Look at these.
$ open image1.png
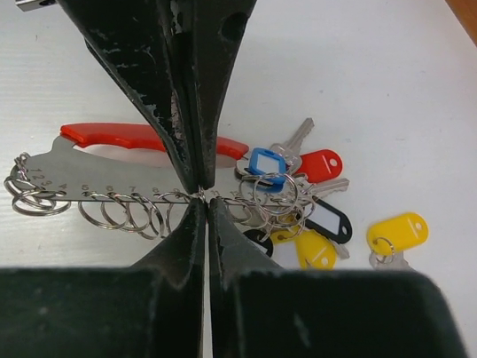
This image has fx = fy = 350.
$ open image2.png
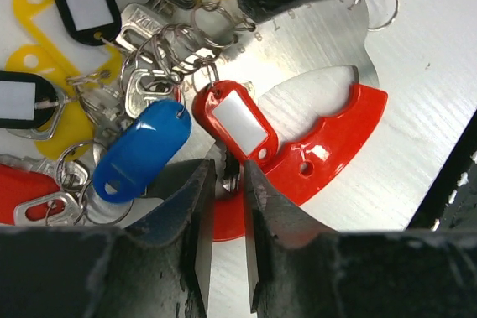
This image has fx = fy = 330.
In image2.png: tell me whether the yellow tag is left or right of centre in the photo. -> left
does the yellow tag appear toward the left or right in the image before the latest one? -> right
